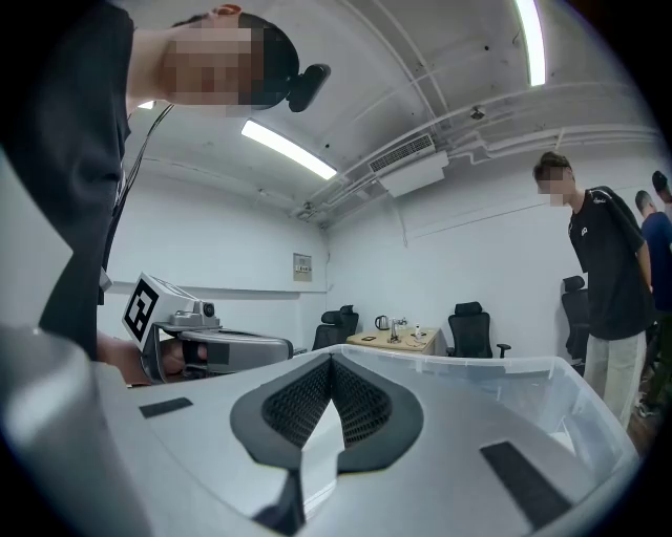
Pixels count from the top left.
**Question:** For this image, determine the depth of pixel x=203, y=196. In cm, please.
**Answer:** 197.1

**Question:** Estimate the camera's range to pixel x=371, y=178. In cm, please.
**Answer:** 236.1

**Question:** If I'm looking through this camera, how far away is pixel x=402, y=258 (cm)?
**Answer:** 248.5

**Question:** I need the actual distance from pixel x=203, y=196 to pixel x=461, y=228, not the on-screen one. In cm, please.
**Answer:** 398.7

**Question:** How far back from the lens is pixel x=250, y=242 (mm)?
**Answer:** 2480

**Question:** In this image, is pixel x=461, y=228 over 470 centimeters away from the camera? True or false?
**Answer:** false

